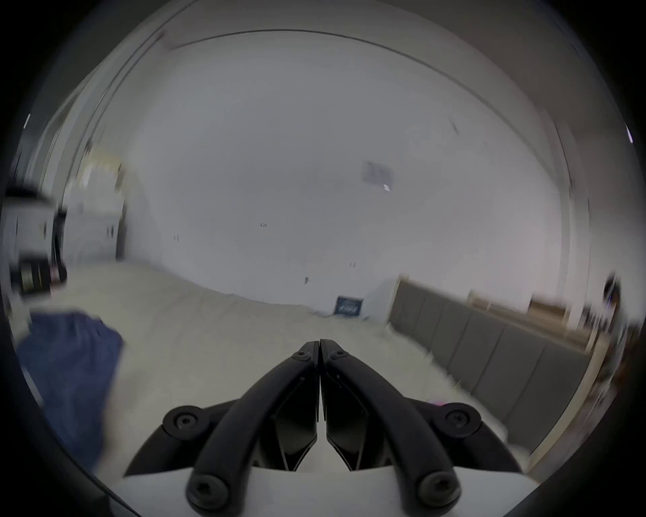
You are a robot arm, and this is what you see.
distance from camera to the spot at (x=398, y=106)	117 centimeters
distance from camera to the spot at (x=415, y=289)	95 centimeters
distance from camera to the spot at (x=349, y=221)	120 centimeters
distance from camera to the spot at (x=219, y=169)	109 centimeters
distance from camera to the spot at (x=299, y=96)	109 centimeters
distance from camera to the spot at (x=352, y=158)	117 centimeters
